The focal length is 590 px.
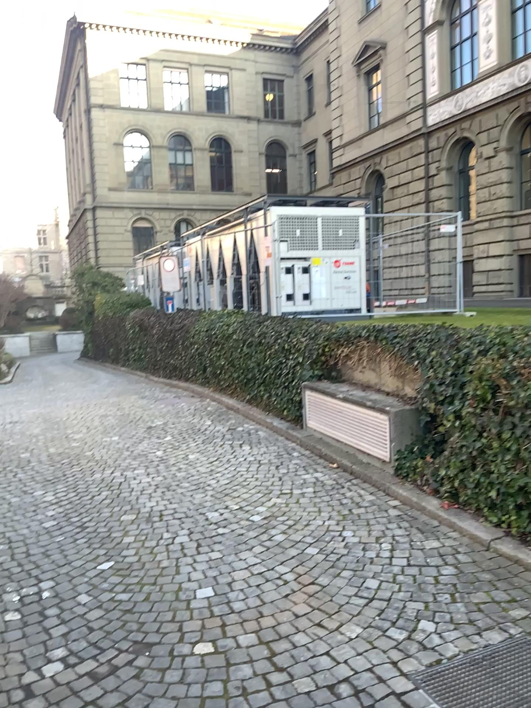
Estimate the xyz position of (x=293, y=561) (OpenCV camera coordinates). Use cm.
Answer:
(17, 130, 357)

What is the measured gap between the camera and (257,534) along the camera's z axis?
400cm

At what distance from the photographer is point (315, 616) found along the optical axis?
2.96 m

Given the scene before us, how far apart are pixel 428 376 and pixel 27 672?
3357 mm

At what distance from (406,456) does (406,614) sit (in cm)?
192

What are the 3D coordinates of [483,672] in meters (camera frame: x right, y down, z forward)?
(0.92, 1.37, 2.48)

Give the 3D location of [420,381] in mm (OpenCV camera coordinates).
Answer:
(1275, 290, 4820)

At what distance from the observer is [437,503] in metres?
4.22

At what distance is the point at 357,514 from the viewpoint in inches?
166

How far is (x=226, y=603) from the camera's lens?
3143 millimetres

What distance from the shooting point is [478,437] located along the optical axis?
156 inches

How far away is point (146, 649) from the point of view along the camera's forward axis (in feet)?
9.09

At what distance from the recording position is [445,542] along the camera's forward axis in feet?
12.0

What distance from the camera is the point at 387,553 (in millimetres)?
3578
